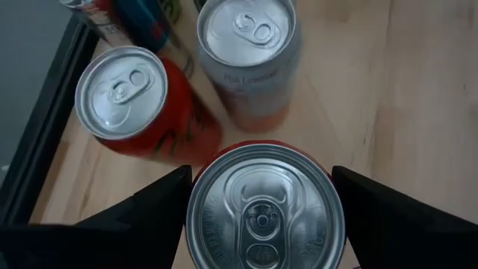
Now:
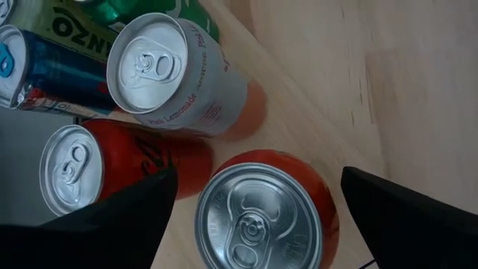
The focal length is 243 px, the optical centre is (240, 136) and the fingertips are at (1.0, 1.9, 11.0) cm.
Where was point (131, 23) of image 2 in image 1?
out of view
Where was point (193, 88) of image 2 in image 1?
[282, 63]
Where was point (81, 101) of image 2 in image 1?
[132, 32]
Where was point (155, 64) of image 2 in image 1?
[255, 28]
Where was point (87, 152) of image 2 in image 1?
[148, 81]
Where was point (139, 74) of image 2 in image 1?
[234, 29]
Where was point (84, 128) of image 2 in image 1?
[156, 56]
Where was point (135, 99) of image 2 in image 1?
[216, 48]
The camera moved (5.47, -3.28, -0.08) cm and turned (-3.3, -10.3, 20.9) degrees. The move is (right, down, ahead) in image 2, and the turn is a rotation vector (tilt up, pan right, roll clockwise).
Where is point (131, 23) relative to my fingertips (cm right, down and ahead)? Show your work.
Match in image 1: out of view, so can't triangulate
Depth by eye ≈ 14.3 cm
Right of the camera ≈ -6.5 cm
Down from the camera ≈ -6.8 cm
From the fingertips = (right, down, depth) - fingertips = (-6.5, -6.8, 14.3) - (1.0, 1.9, 11.0) = (-7.5, -8.7, 3.3) cm
Between the fingers? no
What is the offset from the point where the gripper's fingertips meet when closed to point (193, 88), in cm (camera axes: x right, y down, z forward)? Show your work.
Match in image 1: (282, 63)
Lens distortion: small
With the camera's turn undone = (282, 63) rotated by (3.3, 10.3, -20.9) degrees = (295, 26)
Shift in x = 295 - 193 = 102 px
Pixels from centre = 295 - 240 = 55 px
Depth = (focal length * move right - pixels from centre * move ahead) / shift = (243 * 5.47 - 55 * (-0.08)) / 102 = (1329.21 - (-4.4)) / 102 = 1333.61 / 102 = 13.1 cm
Right of the camera = (x - centre x) * depth / focal length = (193 - 240) * 13.1 / 243 = -2.5 cm
Down from the camera = (y - centre y) * depth / focal length = (88 - 136) * 13.1 / 243 = -2.6 cm
From the fingertips = (right, down, depth) - fingertips = (-2.5, -2.6, 13.1) - (1.0, 1.9, 11.0) = (-3.5, -4.5, 2.1) cm
Between the fingers? no
